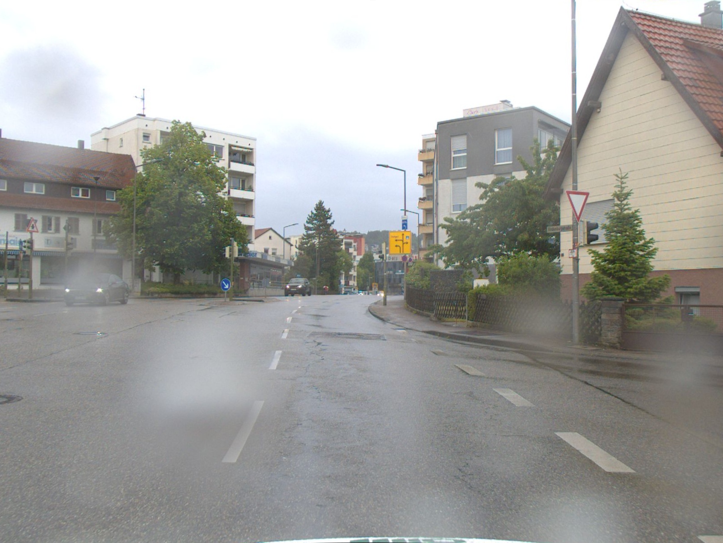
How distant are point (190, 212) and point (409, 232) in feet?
65.2

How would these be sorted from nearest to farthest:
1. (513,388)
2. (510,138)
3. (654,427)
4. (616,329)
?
(654,427) → (513,388) → (616,329) → (510,138)

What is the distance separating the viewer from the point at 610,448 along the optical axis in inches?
261

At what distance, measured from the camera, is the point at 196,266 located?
6161cm

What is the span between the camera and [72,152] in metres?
68.8

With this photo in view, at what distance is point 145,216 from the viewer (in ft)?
192

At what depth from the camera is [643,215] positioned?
69.6 feet

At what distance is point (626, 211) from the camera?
21891mm

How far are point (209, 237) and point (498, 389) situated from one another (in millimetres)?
51886

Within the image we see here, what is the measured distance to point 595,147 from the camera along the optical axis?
23144mm

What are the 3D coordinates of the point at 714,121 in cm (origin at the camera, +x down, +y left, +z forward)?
(-363, -895, 1840)

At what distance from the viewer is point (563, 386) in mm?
10382

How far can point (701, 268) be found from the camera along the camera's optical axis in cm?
1927

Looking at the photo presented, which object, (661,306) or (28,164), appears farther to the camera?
(28,164)

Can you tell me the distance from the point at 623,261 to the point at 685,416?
10.2m

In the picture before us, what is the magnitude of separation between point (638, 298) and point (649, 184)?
5166 mm

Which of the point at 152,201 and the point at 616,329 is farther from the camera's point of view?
the point at 152,201

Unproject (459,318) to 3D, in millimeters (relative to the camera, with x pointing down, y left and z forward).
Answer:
(1573, -3448, 25720)

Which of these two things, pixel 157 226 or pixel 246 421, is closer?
pixel 246 421

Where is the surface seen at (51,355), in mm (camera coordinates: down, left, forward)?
(1410, 5445, 12902)

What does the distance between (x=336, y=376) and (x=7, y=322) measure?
1283cm

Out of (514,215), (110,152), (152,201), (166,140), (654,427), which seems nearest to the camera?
(654,427)

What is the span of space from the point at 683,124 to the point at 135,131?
6190cm
